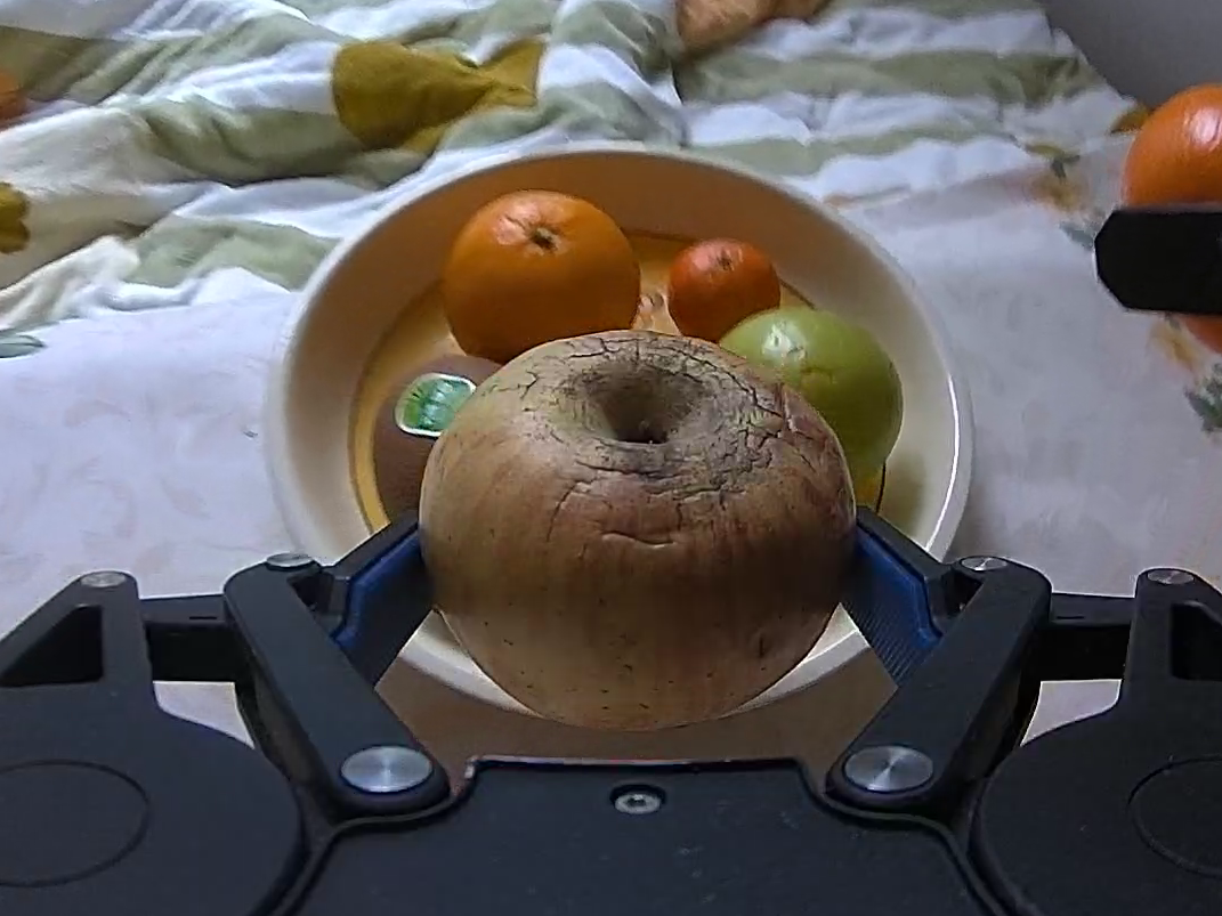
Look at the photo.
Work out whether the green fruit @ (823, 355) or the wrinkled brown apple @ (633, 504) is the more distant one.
The green fruit sits farther back.
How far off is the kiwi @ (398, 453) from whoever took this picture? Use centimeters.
Depth: 19.9 centimeters.
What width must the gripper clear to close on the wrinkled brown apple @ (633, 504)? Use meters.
0.062 meters wide.
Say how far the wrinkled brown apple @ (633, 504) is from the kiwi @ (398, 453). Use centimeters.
Close to 10.9 centimeters.
